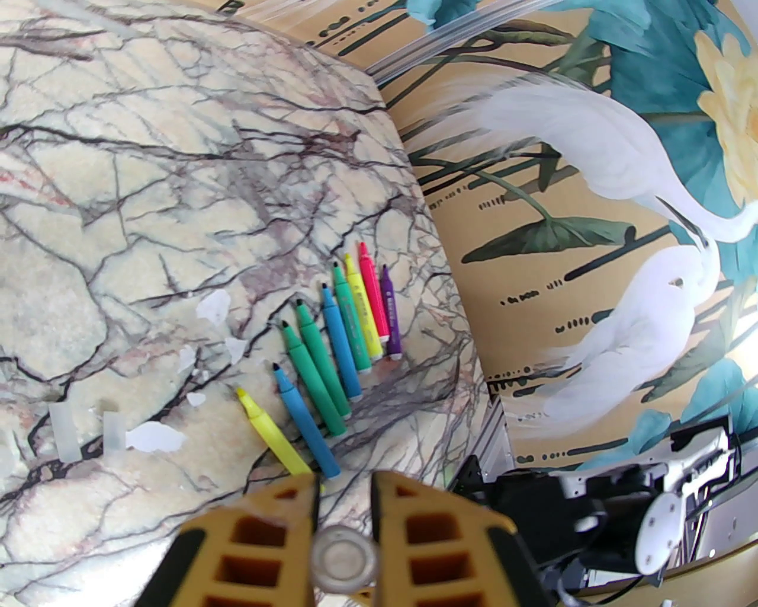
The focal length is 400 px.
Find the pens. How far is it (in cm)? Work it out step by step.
Pixel: (339, 351)
Edges: (323, 285), (355, 397)
Apparent size = √((355 - 323)² + (397 - 285)²) = 116 px
Actual size ≈ 11.6 cm
Distance = focal length · actual size / apparent size = 400 · 11.6 / 116 = 40.0 cm
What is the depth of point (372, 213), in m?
0.537
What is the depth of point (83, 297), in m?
0.214
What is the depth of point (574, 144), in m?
0.595
